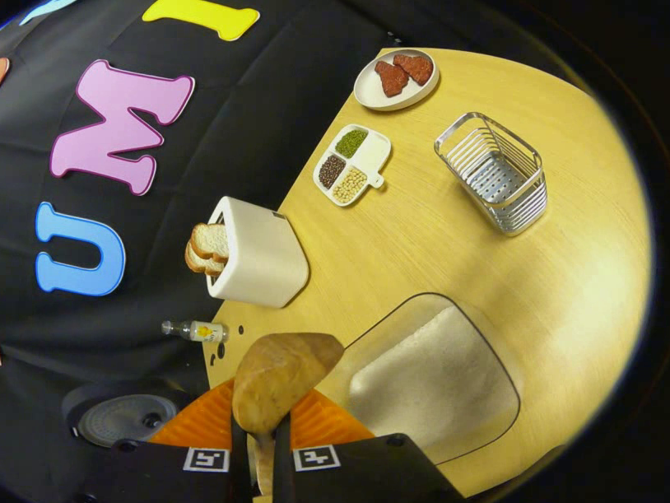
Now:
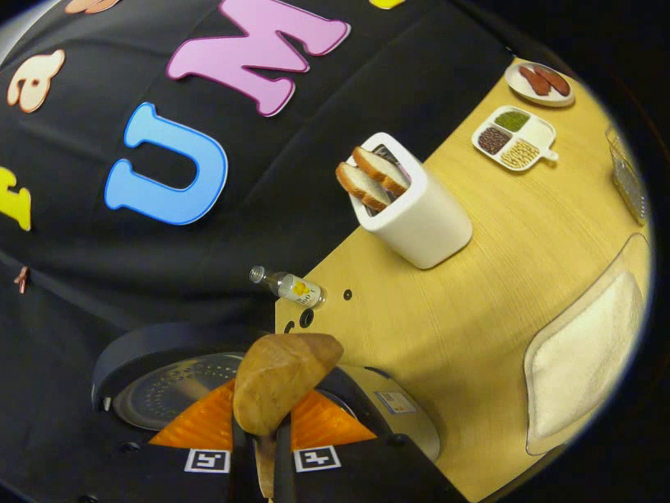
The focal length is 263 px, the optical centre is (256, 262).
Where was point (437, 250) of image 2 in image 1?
[278, 296]
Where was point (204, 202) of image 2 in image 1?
[114, 276]
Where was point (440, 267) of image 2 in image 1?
[291, 304]
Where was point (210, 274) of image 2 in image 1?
[139, 328]
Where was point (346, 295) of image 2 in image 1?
[240, 330]
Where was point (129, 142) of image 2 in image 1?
[42, 237]
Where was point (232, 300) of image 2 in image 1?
[167, 343]
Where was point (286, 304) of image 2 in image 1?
[204, 341]
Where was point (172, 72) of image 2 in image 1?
[55, 171]
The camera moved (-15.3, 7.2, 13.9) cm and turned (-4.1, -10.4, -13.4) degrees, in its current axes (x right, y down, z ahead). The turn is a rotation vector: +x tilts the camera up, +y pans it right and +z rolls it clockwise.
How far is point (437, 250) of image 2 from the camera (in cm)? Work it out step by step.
Match in image 1: (278, 296)
Lens distortion: too large to triangulate
Estimated depth: about 31.0 cm
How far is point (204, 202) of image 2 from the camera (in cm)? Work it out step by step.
Match in image 1: (114, 276)
Lens distortion: too large to triangulate
Estimated depth: about 61.7 cm
